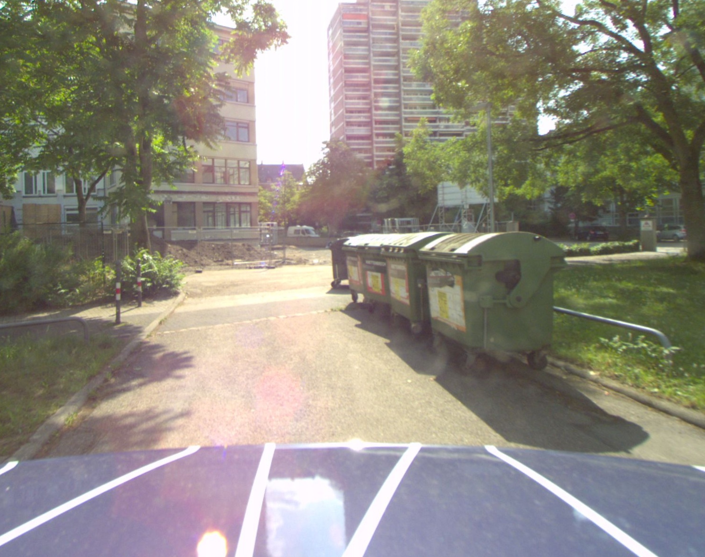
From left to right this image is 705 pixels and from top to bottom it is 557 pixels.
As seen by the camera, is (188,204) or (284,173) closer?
(188,204)

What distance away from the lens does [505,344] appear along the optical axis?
3.92 meters

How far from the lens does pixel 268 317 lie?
9072 millimetres

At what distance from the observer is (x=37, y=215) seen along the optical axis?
115 ft

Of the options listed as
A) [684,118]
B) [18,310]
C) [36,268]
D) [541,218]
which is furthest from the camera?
[541,218]

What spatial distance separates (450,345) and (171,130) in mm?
6006

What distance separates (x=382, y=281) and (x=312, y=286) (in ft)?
26.9

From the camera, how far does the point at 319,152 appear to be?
50872mm

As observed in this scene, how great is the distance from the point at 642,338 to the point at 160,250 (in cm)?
2096

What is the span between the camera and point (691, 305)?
8.83 m

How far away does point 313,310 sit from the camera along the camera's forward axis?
33.6ft

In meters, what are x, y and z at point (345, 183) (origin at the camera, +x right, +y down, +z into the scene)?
(-1.29, -12.14, 54.90)

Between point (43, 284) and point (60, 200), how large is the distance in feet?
115

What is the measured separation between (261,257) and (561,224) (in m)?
41.1

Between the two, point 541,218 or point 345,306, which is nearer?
point 345,306

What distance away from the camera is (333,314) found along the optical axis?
9.66m

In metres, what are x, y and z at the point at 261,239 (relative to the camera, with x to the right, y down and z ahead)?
(-9.81, -4.11, 44.08)

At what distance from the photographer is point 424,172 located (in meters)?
14.7

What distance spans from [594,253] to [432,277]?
19.3m

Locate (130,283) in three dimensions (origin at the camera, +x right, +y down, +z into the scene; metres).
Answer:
(-5.27, 0.15, 9.43)

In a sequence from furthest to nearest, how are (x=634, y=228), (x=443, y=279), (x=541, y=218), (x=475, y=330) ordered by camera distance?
1. (x=541, y=218)
2. (x=634, y=228)
3. (x=443, y=279)
4. (x=475, y=330)

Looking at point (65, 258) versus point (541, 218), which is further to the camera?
point (541, 218)

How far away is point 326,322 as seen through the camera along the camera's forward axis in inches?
343
